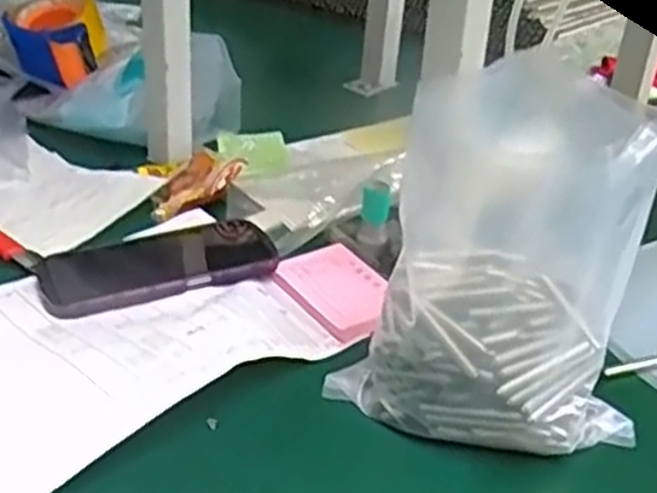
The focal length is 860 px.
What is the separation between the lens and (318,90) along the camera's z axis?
1.190 metres

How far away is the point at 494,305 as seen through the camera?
1.641 feet

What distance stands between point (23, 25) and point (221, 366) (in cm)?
62.1

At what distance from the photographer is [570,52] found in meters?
1.087

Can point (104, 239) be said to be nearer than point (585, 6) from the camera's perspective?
Yes

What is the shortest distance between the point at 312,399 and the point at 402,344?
0.081 metres

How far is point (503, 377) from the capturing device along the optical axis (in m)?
0.474

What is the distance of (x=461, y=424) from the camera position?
50.1 centimetres

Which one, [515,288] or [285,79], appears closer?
[515,288]

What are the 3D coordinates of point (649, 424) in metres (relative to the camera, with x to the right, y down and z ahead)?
(0.202, 0.112, 0.541)

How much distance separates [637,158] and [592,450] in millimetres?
191

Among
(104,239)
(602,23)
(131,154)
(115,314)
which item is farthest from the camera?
(602,23)

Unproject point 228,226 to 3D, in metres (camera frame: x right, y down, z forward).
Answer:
(-0.086, -0.017, 0.748)

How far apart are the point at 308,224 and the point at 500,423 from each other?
275 millimetres

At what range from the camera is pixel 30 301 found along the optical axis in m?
0.623

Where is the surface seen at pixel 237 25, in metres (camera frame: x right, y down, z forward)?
(-0.138, -0.335, 1.313)

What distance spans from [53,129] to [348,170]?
33.8 centimetres

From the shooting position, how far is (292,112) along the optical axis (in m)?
1.121

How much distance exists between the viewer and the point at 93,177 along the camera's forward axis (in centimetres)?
80.4

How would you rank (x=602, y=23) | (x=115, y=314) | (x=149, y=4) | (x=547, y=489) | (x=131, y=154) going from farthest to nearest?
(x=602, y=23) → (x=131, y=154) → (x=149, y=4) → (x=115, y=314) → (x=547, y=489)

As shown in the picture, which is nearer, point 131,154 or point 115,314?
point 115,314

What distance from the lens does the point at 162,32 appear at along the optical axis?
76.5 centimetres

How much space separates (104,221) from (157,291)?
4.82 inches
